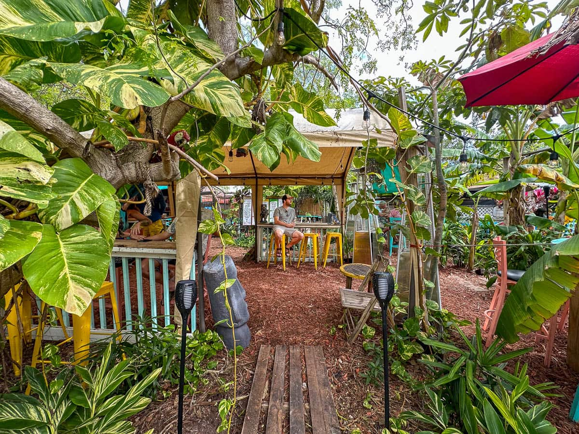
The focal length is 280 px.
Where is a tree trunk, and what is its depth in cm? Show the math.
Location: (440, 204)
Endpoints: (435, 89), (437, 301)
Size in the image = √((437 - 435)² + (301 - 89)²) = 212 px
Real size ≈ 236.4 cm
Depth = focal length · real size / size in the image = 280 · 236.4 / 212 = 312.2 cm
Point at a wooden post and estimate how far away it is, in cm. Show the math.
Location: (410, 207)
Endpoints: (401, 87), (413, 315)
Size in the image = √((413 - 401)² + (315 - 87)²) = 228 px
Real size ≈ 240.6 cm
Depth = focal length · real size / size in the image = 280 · 240.6 / 228 = 295.5 cm
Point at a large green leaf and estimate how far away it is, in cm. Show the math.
Location: (116, 82)
Endpoints: (49, 66), (168, 96)
Size in the image = √((168 - 49)² + (96 - 66)²) = 123 px
Real size ≈ 55.9 cm
Depth = focal length · real size / size in the image = 280 · 55.9 / 123 = 127.3 cm
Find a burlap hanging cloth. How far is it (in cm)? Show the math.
Location: (186, 226)
Endpoints: (178, 325), (192, 171)
Size in the image = √((192 - 178)² + (325 - 171)²) = 155 px
Real size ≈ 165.3 cm
Depth = focal length · real size / size in the image = 280 · 165.3 / 155 = 298.6 cm
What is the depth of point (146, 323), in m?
2.982
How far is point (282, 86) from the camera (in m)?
2.434
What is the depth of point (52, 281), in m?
1.223
